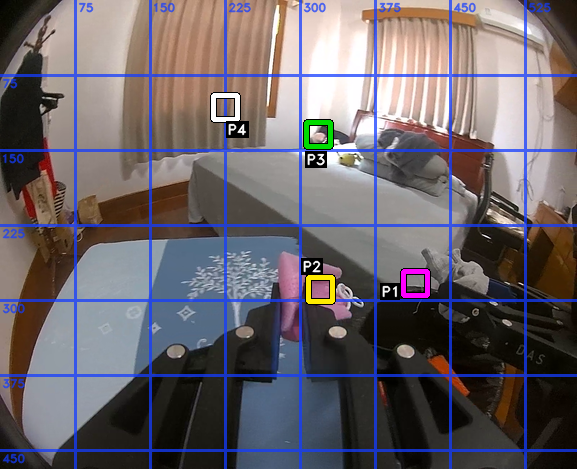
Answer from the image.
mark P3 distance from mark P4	4.6 ft
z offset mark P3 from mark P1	7.4 ft
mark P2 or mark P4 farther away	Mark P4
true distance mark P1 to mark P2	1.7 ft
